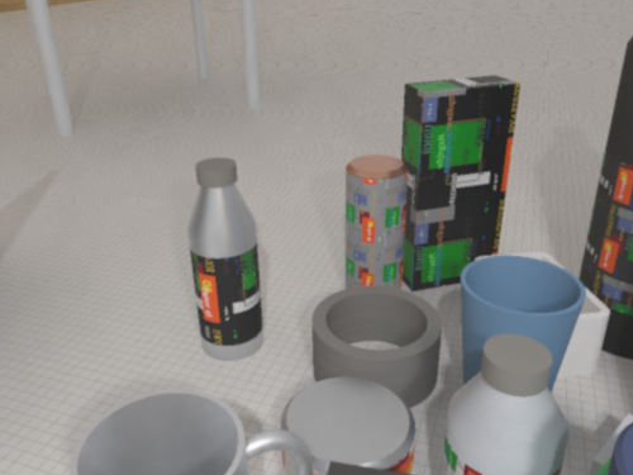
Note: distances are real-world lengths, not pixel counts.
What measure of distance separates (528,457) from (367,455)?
0.339ft

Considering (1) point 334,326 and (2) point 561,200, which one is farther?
(2) point 561,200

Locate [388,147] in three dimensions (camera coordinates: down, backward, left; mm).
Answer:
(-149, -979, -118)

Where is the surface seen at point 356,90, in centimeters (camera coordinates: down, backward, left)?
(-34.0, -136.9, -9.2)

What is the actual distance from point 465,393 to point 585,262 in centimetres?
25.2

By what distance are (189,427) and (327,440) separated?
87mm

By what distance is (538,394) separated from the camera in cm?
27.4

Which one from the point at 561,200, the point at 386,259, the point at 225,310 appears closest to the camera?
the point at 225,310

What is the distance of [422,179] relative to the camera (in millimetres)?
521

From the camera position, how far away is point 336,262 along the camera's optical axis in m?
0.627

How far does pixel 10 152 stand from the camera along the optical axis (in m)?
1.001

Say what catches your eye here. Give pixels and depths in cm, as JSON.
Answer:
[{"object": "mug", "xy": [176, 469], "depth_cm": 32.9}]

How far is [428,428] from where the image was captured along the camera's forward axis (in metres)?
0.411

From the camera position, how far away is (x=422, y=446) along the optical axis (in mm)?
397

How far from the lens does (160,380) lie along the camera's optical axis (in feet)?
1.506

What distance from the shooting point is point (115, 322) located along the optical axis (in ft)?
1.745

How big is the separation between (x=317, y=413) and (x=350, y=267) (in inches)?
7.22
